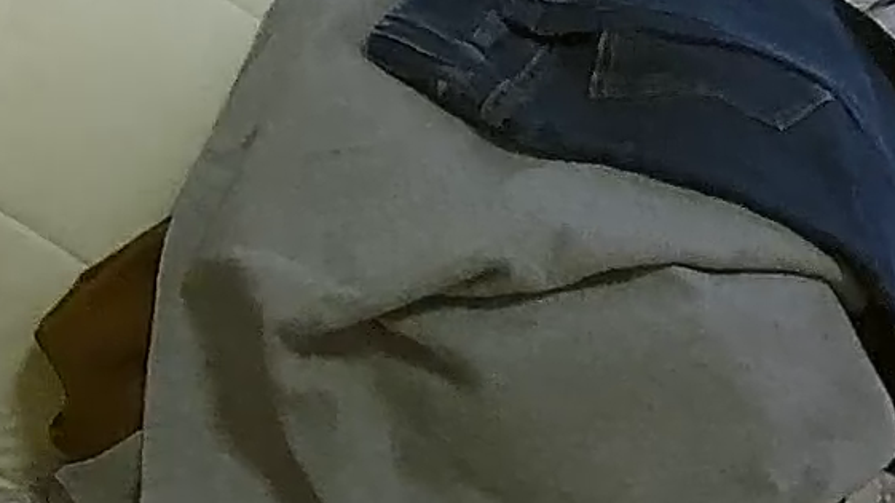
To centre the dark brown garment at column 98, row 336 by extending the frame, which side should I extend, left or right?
left

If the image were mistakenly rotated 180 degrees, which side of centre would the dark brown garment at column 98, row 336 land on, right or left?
right

